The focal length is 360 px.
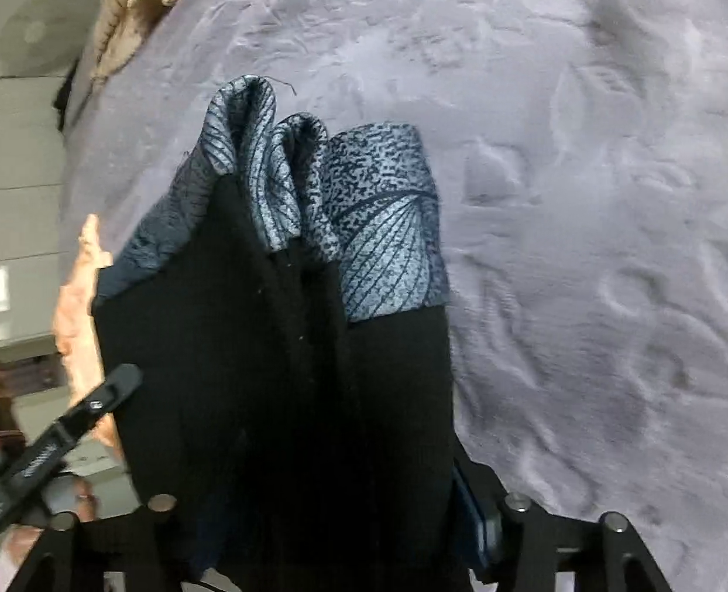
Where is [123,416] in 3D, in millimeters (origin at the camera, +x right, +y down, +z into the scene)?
(-149, 71, 176)

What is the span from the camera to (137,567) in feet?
0.126

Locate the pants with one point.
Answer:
[288, 381]

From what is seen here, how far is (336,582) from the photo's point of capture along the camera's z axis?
7.5cm

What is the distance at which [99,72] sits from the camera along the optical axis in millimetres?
392

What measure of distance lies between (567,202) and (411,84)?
8.5 cm

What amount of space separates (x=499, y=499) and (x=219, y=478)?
6.7cm

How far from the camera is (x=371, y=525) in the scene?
75 mm

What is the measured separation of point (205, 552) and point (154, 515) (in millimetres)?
13

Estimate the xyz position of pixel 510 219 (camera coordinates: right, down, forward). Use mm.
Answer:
(55, -30, 125)

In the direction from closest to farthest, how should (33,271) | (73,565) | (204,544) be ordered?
(73,565) → (204,544) → (33,271)

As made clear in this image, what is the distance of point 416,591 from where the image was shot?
76 millimetres

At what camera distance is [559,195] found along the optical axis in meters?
0.113

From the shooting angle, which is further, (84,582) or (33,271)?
(33,271)

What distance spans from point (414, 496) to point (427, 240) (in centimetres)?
6.1

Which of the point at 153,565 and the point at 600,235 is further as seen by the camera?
the point at 600,235

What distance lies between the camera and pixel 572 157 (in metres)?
0.108

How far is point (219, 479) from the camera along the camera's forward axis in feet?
0.236
